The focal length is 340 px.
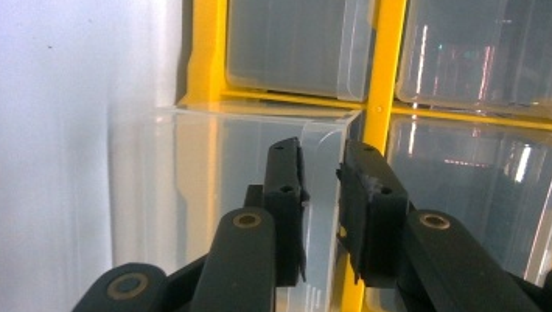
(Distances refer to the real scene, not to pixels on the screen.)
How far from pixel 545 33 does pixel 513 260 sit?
109 mm

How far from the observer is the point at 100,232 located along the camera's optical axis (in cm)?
15.7

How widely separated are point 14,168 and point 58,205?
24mm

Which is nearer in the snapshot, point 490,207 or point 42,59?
point 42,59

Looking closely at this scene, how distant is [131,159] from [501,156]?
0.590ft

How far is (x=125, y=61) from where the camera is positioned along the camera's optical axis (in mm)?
155

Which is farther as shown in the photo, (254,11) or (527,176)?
(254,11)

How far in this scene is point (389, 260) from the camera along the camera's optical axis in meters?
0.074

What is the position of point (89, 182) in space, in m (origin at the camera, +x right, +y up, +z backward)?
(-0.080, -0.011, -0.148)

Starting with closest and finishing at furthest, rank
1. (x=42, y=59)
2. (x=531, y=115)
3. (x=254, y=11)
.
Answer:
1. (x=42, y=59)
2. (x=531, y=115)
3. (x=254, y=11)

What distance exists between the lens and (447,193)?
0.171m

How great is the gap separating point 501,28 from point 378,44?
0.180ft

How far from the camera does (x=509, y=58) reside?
15.1cm

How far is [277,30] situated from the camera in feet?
0.591

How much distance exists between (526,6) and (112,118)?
0.192 m

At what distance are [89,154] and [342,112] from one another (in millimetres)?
116

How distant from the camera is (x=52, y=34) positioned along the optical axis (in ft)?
0.398

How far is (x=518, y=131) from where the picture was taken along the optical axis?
0.154m

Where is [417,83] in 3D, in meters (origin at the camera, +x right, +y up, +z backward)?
(0.071, 0.037, -0.166)

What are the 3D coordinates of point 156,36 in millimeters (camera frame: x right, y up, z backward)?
(-61, 61, -172)

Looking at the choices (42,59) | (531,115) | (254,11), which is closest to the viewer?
(42,59)

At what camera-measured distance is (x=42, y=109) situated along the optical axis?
0.123 metres

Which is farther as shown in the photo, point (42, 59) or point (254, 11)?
point (254, 11)
